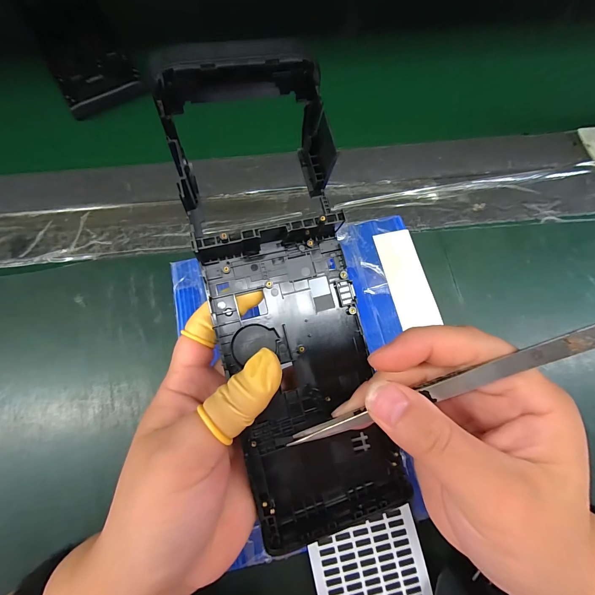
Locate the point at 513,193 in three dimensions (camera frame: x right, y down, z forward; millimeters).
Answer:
(190, -92, 261)

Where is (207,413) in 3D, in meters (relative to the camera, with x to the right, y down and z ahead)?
(-0.035, 0.045, 0.116)

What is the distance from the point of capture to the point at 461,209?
0.255 meters

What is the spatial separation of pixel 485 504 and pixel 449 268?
180 millimetres

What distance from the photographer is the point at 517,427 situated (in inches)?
4.27

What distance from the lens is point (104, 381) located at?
210 mm

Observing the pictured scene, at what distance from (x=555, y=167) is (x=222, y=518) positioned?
0.370 meters

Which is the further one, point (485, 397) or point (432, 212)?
point (432, 212)

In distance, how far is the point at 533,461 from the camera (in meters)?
0.103

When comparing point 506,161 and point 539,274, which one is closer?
point 539,274

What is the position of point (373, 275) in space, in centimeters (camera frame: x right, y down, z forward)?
(5.8, -1.7, 22.8)

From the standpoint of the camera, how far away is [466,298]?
0.233 metres

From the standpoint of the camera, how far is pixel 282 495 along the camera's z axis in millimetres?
140

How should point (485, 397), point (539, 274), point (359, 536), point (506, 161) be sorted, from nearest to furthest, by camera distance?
1. point (485, 397)
2. point (359, 536)
3. point (539, 274)
4. point (506, 161)

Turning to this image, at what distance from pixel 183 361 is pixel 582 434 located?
164 millimetres

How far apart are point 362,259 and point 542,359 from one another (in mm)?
139

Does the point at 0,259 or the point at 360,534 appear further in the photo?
the point at 0,259

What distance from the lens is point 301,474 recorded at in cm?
14.5

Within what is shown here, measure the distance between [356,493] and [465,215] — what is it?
0.752ft

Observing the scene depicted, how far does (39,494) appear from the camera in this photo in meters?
0.192

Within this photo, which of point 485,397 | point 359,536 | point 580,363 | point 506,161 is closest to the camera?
point 485,397

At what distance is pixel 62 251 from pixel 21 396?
0.109 meters

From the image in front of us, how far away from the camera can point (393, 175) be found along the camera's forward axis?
0.262m
